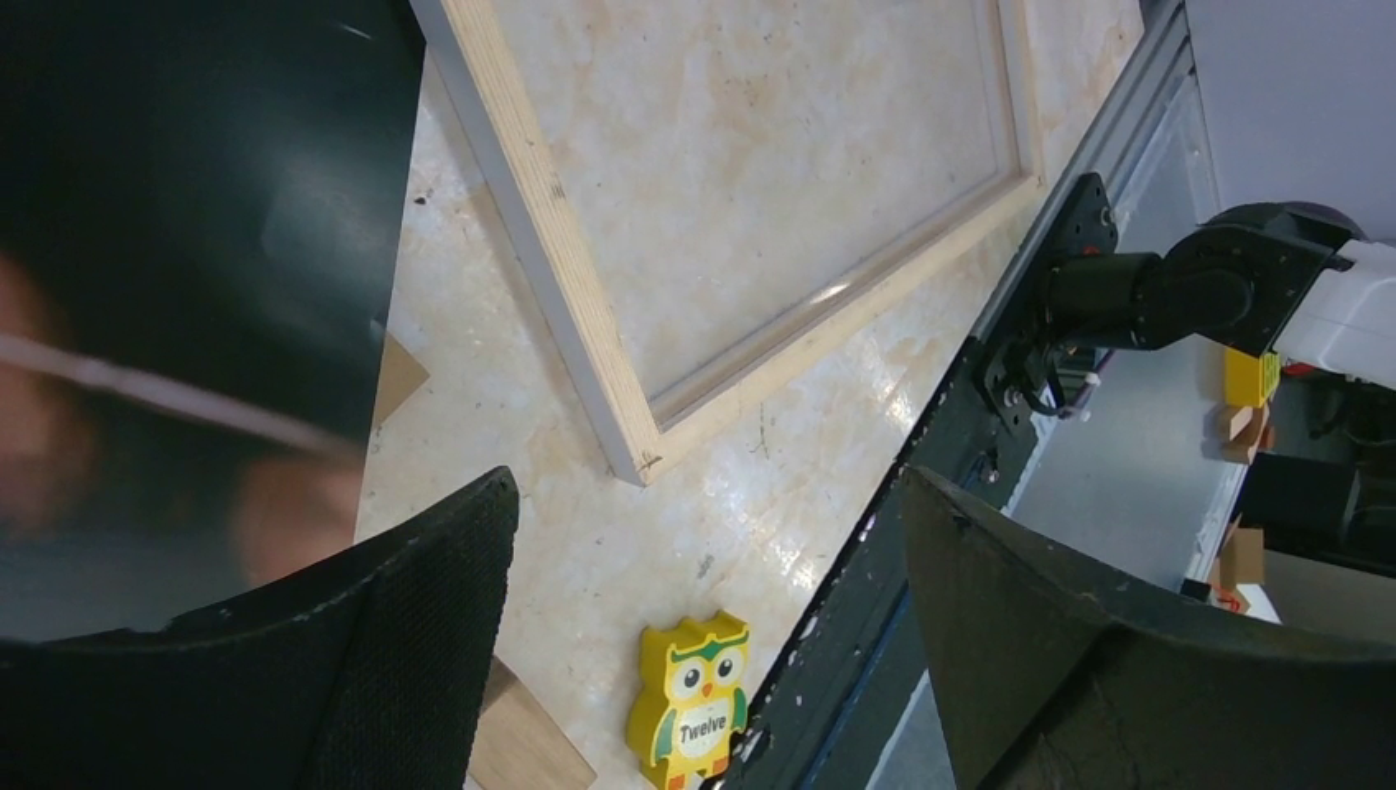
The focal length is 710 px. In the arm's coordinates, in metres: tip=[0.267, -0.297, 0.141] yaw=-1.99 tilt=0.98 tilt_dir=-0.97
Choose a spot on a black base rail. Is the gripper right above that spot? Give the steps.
Black base rail: pixel (876, 580)
Where the gripper would land: (483, 426)
Offset right in the image ~ 0.230 m
Offset up in the image ~ -0.106 m
Image right, in the arm's axes = (cos(yaw), sin(yaw)) = (cos(-1.99), sin(-1.99)) = (-0.407, -0.913)
Image up, in the arm's axes = (-sin(yaw), cos(yaw)) = (0.913, -0.407)
Move = offset right * image right + offset up * image up = 0.230 * (-0.407, -0.913) + (-0.106) * (0.913, -0.407) = (-0.190, -0.167) m
Goal = tip + move = (0.267, -0.297) + (-0.190, -0.167) = (0.077, -0.464) m
Distance to move = sqrt((-0.190)**2 + (-0.167)**2) = 0.253 m
Lined up (within 0.02 m)? 0.253 >= 0.02, so no
